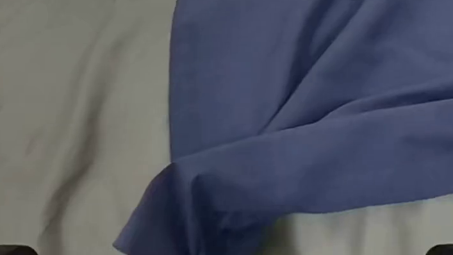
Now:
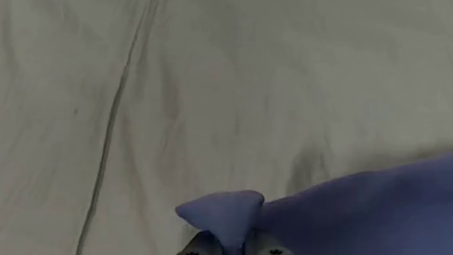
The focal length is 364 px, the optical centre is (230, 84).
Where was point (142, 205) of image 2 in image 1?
out of view
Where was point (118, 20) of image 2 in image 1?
out of view
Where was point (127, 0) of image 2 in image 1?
out of view
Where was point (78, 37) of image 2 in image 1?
out of view
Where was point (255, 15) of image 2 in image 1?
out of view
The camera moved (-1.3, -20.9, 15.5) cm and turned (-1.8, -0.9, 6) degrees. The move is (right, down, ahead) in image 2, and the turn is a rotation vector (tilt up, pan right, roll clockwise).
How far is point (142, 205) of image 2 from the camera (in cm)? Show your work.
Same point in image 1: out of view, so can't triangulate
Depth by eye ≈ 21.4 cm
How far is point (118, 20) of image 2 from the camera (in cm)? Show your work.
Same point in image 1: out of view, so can't triangulate
Depth by eye ≈ 35.0 cm
